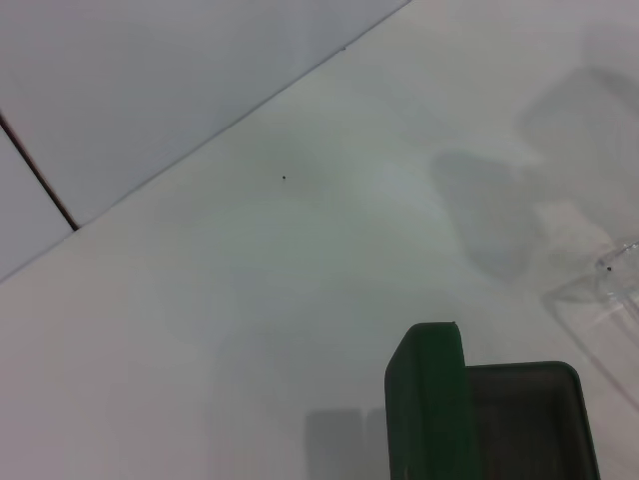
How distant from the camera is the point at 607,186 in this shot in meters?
0.40

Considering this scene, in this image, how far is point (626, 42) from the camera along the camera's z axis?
1.565ft

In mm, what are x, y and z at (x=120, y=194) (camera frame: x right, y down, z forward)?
(-131, -32, 416)

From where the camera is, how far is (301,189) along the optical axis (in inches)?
16.44

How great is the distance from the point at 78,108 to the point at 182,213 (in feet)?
0.31

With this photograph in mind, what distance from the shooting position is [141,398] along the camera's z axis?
1.114 feet

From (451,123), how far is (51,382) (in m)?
0.31

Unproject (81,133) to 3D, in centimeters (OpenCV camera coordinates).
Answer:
(-13.8, -6.5, 36.5)

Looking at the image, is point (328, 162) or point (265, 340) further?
point (328, 162)

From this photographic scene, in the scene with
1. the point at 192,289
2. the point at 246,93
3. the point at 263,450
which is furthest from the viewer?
the point at 246,93

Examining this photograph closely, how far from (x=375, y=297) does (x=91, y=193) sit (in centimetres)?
19.5

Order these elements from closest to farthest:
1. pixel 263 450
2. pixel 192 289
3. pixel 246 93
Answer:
pixel 263 450 < pixel 192 289 < pixel 246 93

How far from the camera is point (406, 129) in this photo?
1.452ft

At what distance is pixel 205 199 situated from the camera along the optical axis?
0.42 metres

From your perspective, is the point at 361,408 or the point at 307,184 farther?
the point at 307,184

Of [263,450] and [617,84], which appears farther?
[617,84]

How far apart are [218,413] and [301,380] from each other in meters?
0.05

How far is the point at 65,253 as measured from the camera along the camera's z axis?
1.314 feet

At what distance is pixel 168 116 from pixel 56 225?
0.10 meters

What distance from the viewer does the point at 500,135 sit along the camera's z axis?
0.43 metres

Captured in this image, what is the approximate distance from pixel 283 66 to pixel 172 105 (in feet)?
0.33

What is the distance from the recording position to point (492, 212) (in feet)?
1.29

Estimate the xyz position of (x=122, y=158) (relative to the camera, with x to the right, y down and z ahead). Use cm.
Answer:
(-12.4, -5.5, 39.8)
